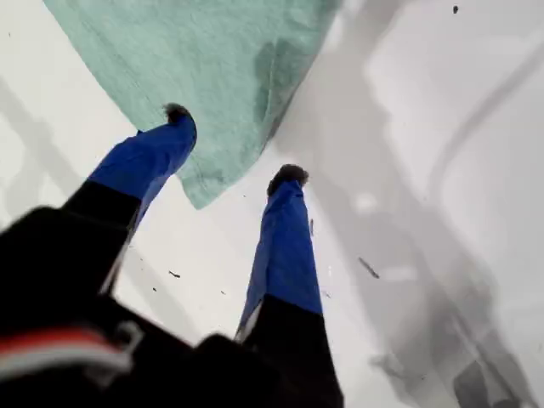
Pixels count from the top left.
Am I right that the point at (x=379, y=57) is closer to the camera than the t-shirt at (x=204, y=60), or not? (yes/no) yes
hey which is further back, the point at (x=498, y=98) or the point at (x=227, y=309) the point at (x=227, y=309)
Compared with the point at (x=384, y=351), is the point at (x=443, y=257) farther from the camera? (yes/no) no
